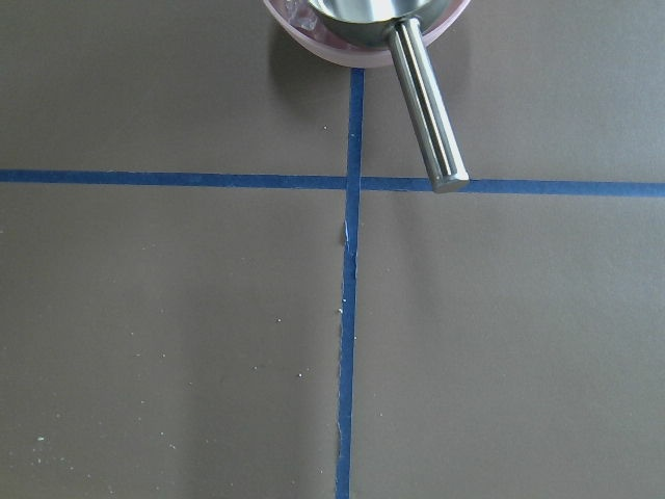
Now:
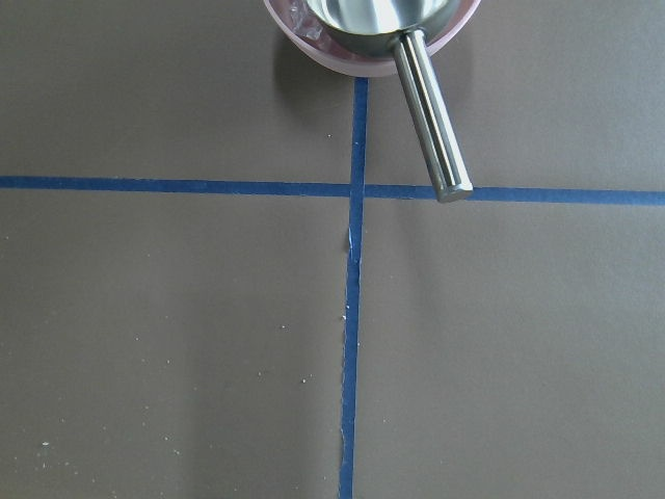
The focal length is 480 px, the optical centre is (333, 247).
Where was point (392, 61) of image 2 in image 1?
[387, 51]
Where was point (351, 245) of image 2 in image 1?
[347, 238]
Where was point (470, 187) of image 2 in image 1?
[465, 177]
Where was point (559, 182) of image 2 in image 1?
[557, 174]
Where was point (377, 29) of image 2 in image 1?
[372, 17]
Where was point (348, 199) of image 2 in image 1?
[344, 191]
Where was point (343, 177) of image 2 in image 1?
[339, 169]
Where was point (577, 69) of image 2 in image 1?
[575, 59]
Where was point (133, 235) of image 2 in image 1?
[128, 229]
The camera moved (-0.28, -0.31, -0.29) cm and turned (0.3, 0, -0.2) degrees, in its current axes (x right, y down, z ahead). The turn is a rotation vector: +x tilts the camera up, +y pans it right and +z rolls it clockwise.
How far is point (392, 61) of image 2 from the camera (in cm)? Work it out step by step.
Match in image 1: (387, 51)
Lens distortion: small
Corrected for the turn = (387, 51) rotated by (-0.3, 0, 0.2) degrees = (388, 54)
Parallax in y = 54 - 61 = -7 px, too small to triangulate
Estimated depth ≈ 29.4 cm
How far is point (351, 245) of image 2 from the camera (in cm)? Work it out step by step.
Match in image 1: (347, 238)
Lens distortion: small
Corrected for the turn = (347, 238) rotated by (-0.3, 0, 0.2) degrees = (347, 241)
Parallax in x = 347 - 351 = -4 px, too small to triangulate
Estimated depth ≈ 36.1 cm
